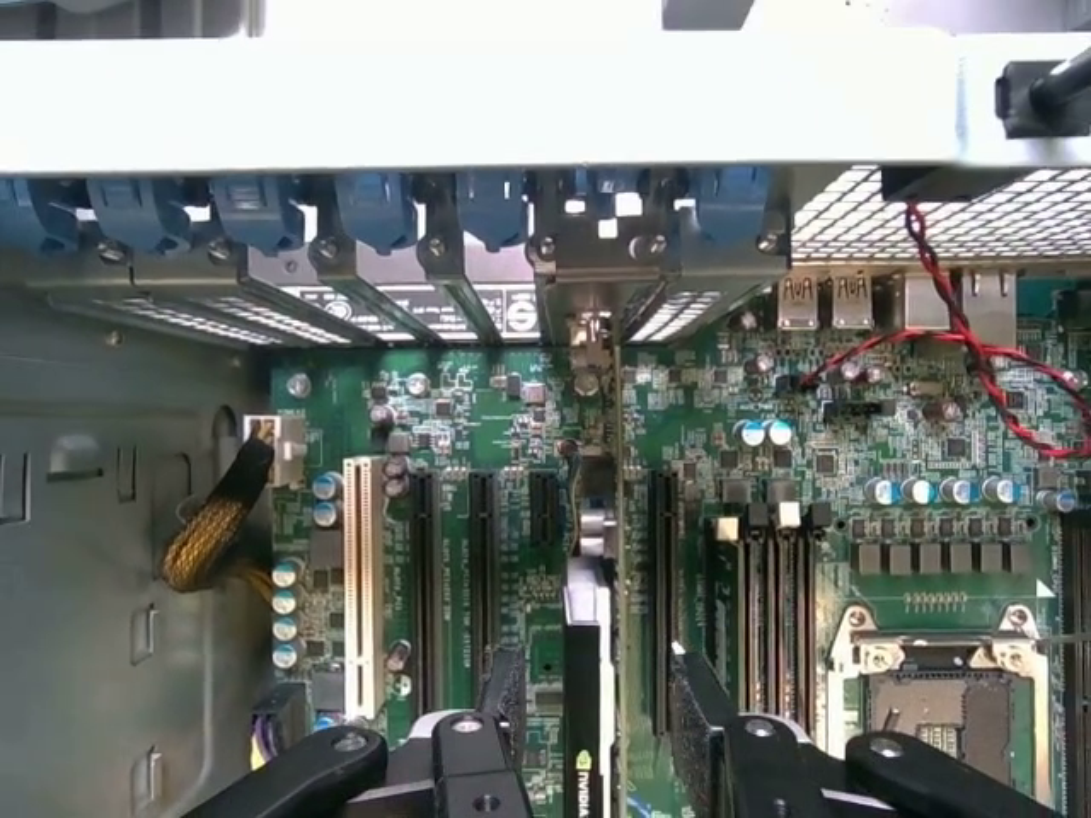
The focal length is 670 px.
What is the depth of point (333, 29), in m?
0.252
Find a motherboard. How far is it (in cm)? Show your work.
Position in the image: (854, 537)
Edge pixels: (273, 573), (1064, 555)
Size in pixels = sqrt((1064 - 273)^2 + (573 - 555)^2) = 791 px
True size ≈ 27.2 cm
Depth = focal length * true size / size in pixels = 670 * 27.2 / 791 = 23.0 cm
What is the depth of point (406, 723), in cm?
23.2
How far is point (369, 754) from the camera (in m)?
0.102
